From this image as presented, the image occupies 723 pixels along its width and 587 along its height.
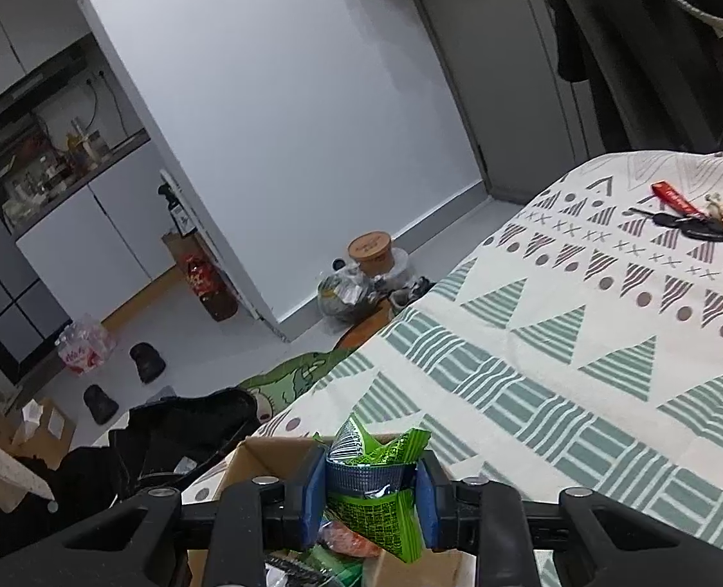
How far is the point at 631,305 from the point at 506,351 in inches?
4.90

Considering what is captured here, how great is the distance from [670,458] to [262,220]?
1221 millimetres

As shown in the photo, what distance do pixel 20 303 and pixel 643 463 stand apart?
10.094ft

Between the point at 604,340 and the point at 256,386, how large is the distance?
3.635 feet

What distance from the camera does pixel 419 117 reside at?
1487mm

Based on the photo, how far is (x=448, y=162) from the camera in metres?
1.59

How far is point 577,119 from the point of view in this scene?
1167mm

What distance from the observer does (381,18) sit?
1321 millimetres

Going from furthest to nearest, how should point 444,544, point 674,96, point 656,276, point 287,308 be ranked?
point 287,308, point 674,96, point 656,276, point 444,544

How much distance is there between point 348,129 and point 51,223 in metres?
1.59

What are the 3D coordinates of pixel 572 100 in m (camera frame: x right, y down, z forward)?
(0.561, -0.535, 1.137)

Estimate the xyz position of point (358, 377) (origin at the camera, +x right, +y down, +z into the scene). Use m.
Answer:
(-0.003, 0.083, 0.474)

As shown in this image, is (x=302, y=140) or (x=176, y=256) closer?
(x=302, y=140)

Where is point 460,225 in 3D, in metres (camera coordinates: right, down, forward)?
(0.336, -0.235, 1.617)

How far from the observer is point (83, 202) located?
2044 millimetres

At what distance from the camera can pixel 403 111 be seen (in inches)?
57.26

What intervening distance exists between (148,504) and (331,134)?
138.1 centimetres

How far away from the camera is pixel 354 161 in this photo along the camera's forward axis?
1422 mm

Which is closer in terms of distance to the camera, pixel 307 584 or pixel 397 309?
pixel 307 584

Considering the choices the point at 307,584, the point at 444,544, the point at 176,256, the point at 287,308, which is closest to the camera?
the point at 444,544

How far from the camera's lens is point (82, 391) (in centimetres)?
184.5

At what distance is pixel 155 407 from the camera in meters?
1.02

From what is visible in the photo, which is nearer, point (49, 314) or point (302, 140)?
point (302, 140)
